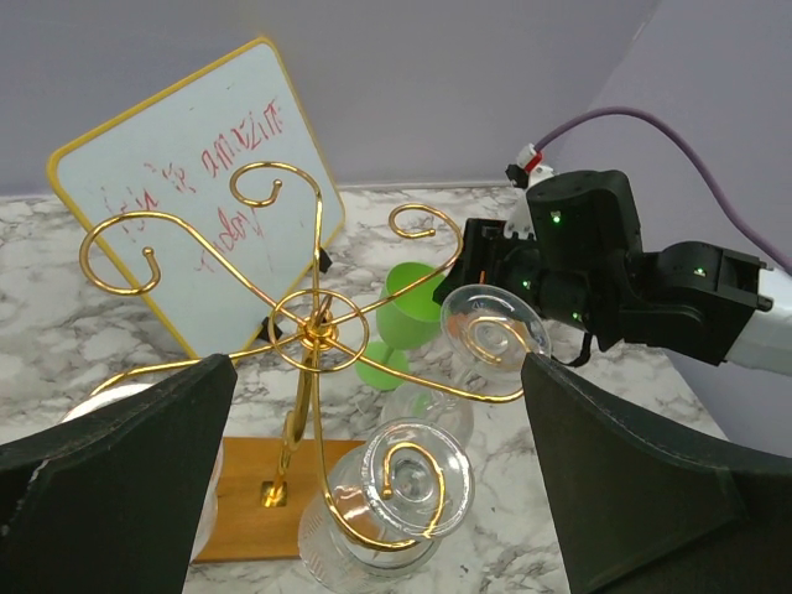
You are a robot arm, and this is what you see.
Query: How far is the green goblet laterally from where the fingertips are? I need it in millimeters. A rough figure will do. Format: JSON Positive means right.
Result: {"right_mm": 16}
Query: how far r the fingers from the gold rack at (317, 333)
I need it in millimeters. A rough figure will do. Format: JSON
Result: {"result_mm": 131}
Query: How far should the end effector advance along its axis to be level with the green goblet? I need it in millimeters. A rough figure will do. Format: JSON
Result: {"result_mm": 237}
